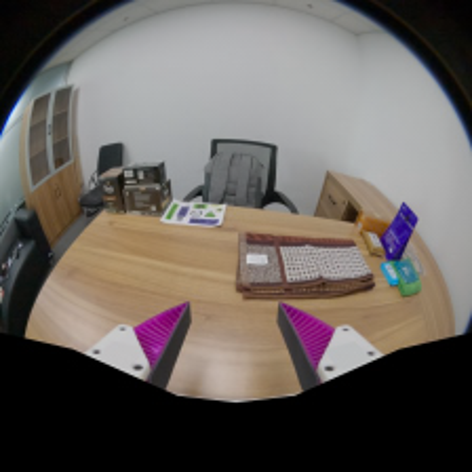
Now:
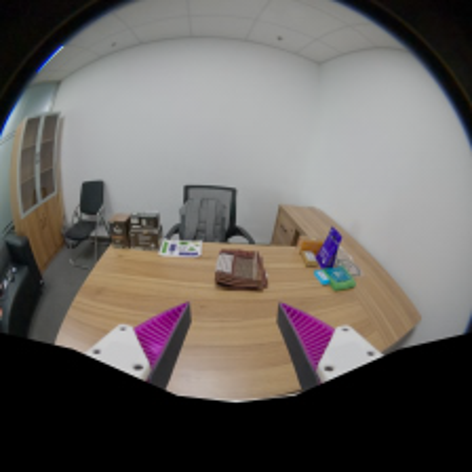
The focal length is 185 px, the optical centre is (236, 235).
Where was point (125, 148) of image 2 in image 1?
[146, 106]
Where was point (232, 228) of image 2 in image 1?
[271, 193]
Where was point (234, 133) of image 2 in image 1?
[273, 88]
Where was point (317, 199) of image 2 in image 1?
[368, 171]
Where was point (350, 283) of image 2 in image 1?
[418, 286]
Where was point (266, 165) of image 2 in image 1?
[311, 125]
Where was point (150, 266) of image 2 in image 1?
[144, 238]
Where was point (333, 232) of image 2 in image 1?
[406, 211]
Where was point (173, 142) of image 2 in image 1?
[201, 96]
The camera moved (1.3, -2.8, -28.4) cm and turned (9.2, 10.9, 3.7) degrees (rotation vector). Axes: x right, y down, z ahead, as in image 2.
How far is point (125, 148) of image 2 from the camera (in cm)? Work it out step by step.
Same point in image 1: (146, 106)
Lens distortion: too large to triangulate
Depth ≈ 148.3 cm
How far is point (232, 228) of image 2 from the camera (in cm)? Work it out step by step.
Same point in image 1: (271, 193)
Lens distortion: small
Without the rotation = (271, 193) rotated by (-9.2, -10.9, -3.7) degrees = (233, 223)
Shift in y = 223 − 228 = -5 px, too small to triangulate
Depth ≈ 144.1 cm
